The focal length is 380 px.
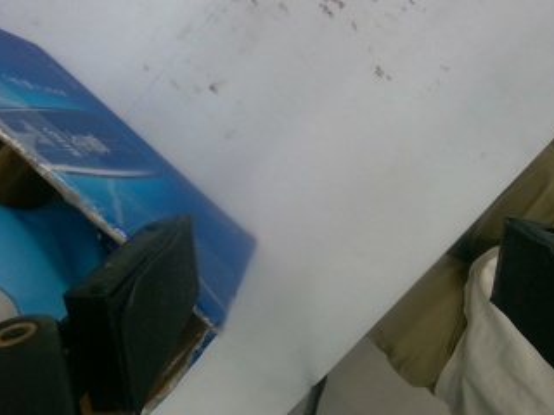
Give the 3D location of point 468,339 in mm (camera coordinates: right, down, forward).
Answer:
(242, 168, 455)

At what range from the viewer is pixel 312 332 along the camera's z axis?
360 mm

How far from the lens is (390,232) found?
34.5 centimetres

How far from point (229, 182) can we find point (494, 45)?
0.27 metres

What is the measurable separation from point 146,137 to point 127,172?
0.10 meters

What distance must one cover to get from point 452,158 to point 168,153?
0.26 meters

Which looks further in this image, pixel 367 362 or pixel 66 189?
pixel 367 362

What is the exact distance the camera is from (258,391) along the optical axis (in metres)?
0.37

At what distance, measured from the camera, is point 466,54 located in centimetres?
32.1

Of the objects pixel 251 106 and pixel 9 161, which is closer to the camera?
pixel 9 161

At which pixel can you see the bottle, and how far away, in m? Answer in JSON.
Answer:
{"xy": [11, 251], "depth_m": 0.182}

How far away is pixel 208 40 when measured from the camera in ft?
1.06

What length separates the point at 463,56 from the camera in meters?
0.32

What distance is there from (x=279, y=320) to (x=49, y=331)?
310 millimetres

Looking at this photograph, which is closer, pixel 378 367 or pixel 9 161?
pixel 9 161

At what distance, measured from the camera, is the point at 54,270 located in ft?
0.61

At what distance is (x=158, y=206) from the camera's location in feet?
0.78

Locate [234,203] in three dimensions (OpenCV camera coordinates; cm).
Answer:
(-3.7, -0.4, 34.2)
